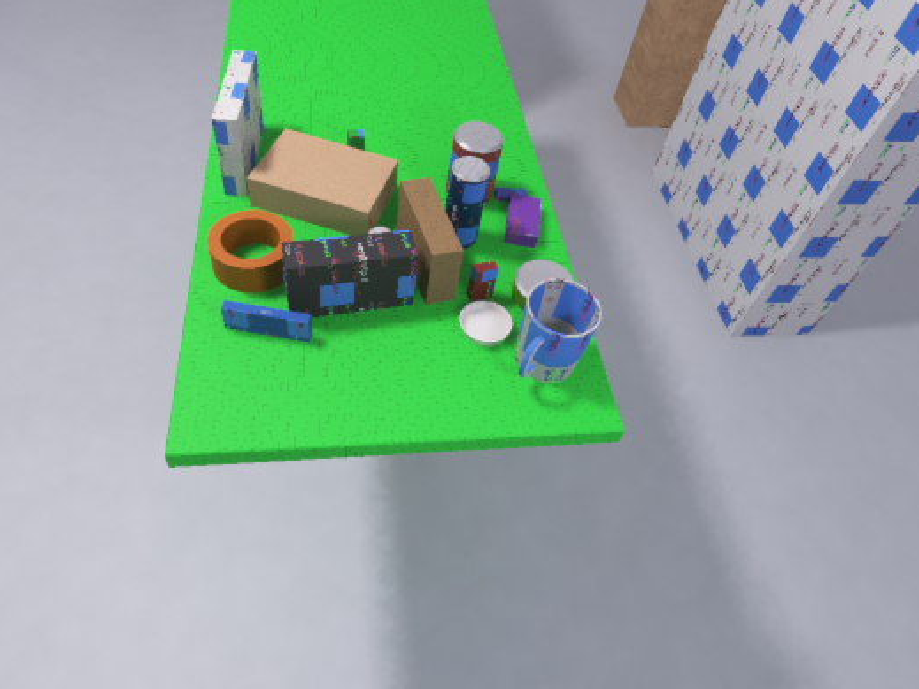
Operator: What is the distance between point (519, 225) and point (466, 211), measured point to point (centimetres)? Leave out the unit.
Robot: 11
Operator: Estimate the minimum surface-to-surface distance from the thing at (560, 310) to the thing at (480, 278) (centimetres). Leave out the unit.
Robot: 7
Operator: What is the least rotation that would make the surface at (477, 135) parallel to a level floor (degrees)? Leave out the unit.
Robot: 0
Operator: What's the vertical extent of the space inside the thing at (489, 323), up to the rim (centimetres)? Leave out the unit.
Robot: 1
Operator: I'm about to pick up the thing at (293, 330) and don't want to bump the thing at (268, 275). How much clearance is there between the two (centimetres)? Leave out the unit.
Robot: 5
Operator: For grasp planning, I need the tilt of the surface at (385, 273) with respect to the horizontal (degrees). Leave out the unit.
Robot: 90
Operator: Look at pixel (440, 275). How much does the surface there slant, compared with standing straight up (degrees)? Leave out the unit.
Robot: 0
